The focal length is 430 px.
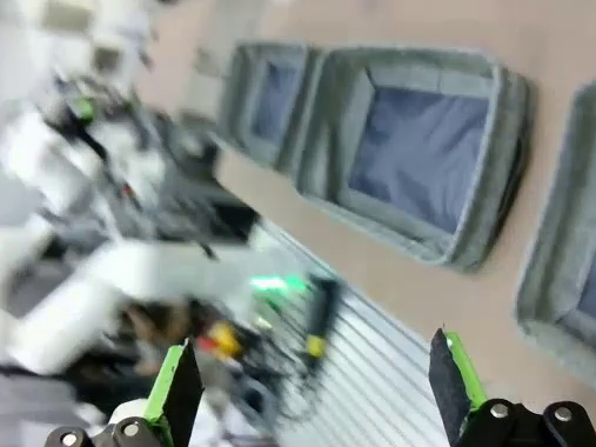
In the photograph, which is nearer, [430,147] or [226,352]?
[430,147]

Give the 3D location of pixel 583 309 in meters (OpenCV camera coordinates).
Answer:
(0.265, 0.078, 0.332)

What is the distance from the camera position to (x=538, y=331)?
1.031 feet

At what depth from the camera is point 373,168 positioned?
590 mm

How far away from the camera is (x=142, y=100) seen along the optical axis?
7.271 feet

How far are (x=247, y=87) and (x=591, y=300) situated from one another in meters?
0.774

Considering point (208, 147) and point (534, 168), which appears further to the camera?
point (208, 147)

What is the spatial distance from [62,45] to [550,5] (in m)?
5.771

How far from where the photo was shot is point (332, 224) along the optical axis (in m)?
0.659

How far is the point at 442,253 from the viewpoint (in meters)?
0.429

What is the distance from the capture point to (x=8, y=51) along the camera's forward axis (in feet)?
13.858

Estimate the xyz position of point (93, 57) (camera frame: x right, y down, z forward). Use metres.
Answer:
(-2.661, -2.201, 4.919)

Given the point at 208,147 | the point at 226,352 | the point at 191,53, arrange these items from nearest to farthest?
the point at 226,352
the point at 191,53
the point at 208,147

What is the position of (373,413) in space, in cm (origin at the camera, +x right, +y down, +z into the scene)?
(13.9, 34.5, 72.5)

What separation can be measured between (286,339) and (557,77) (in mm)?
748

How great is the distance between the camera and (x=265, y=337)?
97.9 cm

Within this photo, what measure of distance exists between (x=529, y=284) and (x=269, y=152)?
592 millimetres

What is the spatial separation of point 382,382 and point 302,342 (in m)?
0.209

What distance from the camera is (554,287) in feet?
1.145

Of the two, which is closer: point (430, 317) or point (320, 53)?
point (430, 317)

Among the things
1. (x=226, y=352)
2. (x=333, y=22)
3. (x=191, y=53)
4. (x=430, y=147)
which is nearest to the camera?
(x=430, y=147)

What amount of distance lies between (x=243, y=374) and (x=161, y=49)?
1.753m

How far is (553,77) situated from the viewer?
383 millimetres
